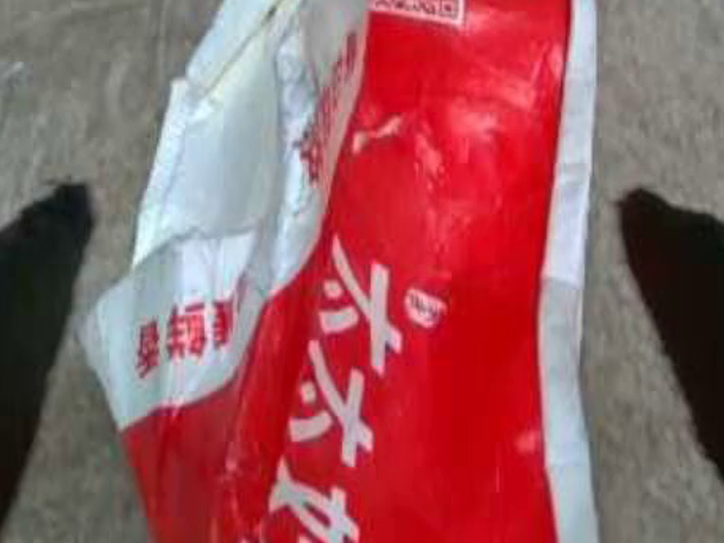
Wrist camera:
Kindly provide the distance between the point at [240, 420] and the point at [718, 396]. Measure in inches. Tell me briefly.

Approximately 2.7 inches.

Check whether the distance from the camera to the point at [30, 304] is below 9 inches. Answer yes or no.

Yes

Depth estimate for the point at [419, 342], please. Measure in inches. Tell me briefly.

It's roughly 5.7 inches from the lens.

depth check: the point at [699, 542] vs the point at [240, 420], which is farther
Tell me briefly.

Probably the point at [699, 542].

